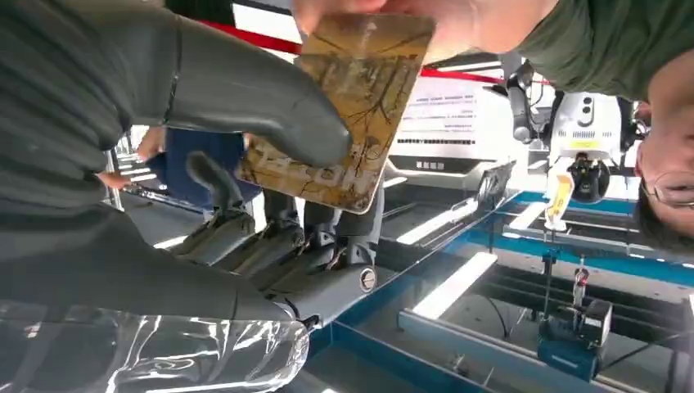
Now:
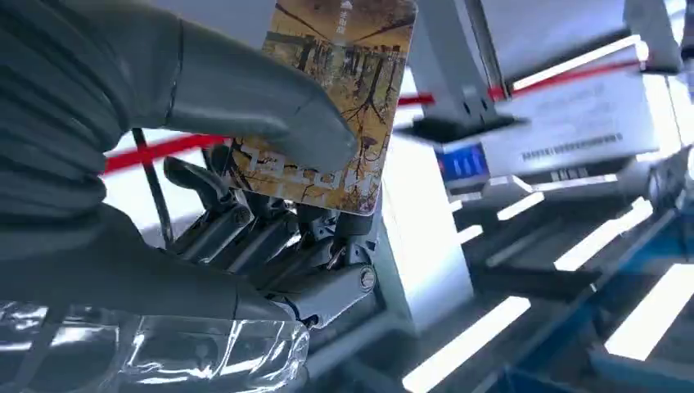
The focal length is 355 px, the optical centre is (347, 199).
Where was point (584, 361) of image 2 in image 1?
[395, 319]
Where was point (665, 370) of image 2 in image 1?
[447, 328]
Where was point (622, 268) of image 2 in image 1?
[444, 248]
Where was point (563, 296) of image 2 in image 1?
[396, 266]
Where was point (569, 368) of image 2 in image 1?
[383, 323]
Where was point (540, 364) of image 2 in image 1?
[361, 319]
